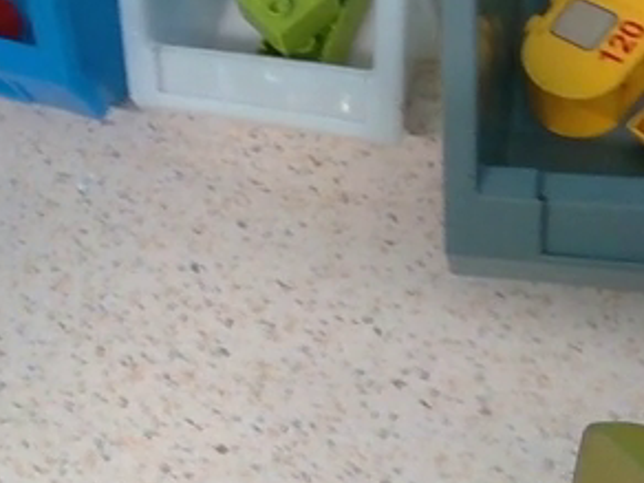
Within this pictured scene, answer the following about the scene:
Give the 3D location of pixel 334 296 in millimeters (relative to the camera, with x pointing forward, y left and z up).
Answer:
(343, -4, -21)

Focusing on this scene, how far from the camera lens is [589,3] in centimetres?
31.7

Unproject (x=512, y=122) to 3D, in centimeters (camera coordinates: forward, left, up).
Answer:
(34.1, -7.5, 4.7)

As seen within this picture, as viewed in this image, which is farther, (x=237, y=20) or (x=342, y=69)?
(x=237, y=20)

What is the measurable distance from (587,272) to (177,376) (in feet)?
0.532

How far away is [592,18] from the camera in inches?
12.38

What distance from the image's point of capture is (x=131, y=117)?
39.8cm

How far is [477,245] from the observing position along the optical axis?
0.939 feet

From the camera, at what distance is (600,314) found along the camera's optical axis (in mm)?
315

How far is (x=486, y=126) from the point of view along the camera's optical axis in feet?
0.929

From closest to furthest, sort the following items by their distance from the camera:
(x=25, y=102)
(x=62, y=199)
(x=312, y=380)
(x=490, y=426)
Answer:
(x=490, y=426)
(x=312, y=380)
(x=62, y=199)
(x=25, y=102)

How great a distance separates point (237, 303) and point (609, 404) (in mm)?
143

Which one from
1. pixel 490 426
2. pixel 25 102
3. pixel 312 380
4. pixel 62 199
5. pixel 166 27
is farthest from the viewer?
pixel 25 102

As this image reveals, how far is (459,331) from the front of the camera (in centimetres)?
32.6

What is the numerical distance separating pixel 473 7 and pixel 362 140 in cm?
12.4

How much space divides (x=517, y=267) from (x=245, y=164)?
13.5 centimetres

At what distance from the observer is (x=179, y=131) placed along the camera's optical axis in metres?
0.389

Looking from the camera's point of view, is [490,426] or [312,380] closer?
[490,426]

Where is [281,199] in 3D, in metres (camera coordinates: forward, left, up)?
(0.363, 0.017, 0.018)

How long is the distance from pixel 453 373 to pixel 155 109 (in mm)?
182

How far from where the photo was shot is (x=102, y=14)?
351 mm

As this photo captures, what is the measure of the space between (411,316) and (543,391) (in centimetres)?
5.4
